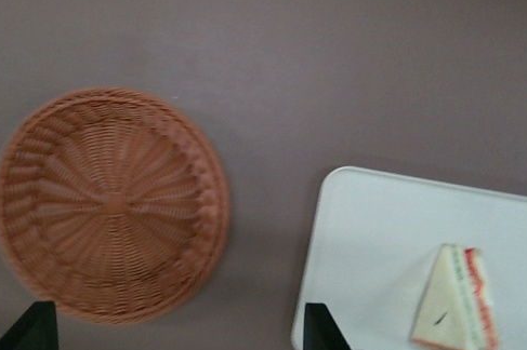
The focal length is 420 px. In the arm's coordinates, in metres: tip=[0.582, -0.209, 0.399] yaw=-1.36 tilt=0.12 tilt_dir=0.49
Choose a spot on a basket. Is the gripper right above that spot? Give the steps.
Basket: pixel (112, 189)
Where the gripper would land: (213, 202)
Gap right in the picture: about -0.133 m
Gap up in the picture: about 0.013 m
Picture right, in the arm's axes = (cos(yaw), sin(yaw)) = (cos(-1.36), sin(-1.36)) = (0.209, -0.978)
Picture up, in the arm's axes = (-sin(yaw), cos(yaw)) = (0.978, 0.209)
Move = gap right * picture right + gap up * picture up = -0.133 * (0.209, -0.978) + 0.013 * (0.978, 0.209) = (-0.015, 0.133) m
Target = tip + move = (0.582, -0.209) + (-0.015, 0.133) = (0.567, -0.076) m
Length of the move = sqrt((-0.015)^2 + 0.133^2) = 0.134 m
Lined up (within 0.02 m)? 0.134 >= 0.02, so no
